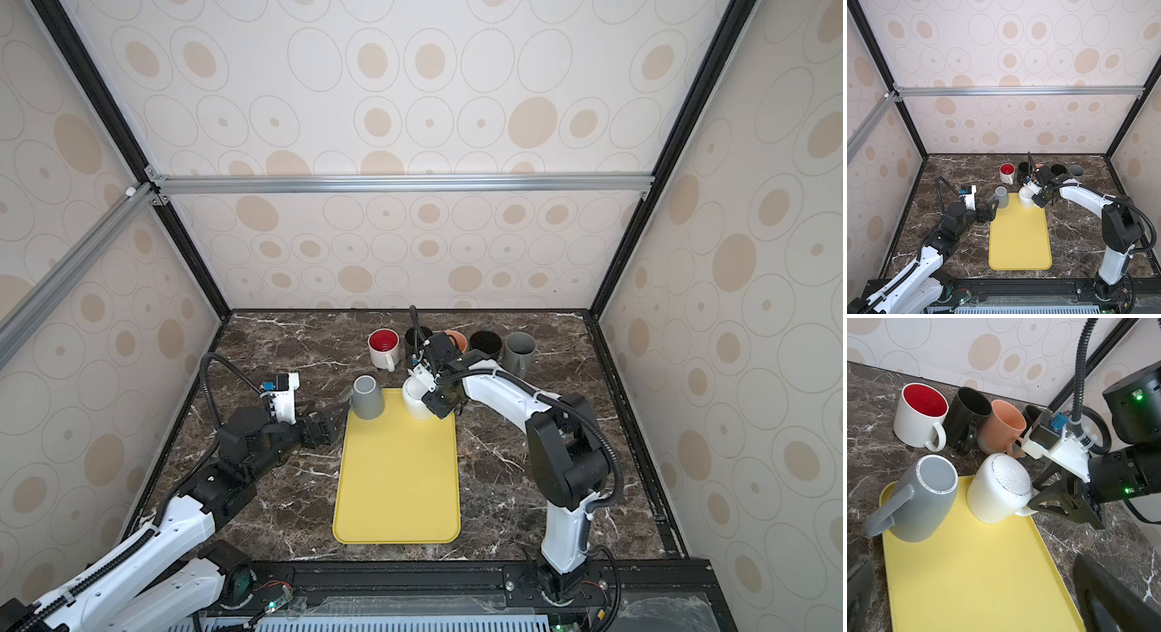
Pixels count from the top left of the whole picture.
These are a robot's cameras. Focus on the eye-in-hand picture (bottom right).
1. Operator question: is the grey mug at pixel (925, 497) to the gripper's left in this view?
Yes.
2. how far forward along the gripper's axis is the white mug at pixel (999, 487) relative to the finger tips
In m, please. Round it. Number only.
0.18
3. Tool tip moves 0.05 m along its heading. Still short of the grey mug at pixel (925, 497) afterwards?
Yes.
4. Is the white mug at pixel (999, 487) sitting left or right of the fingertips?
right
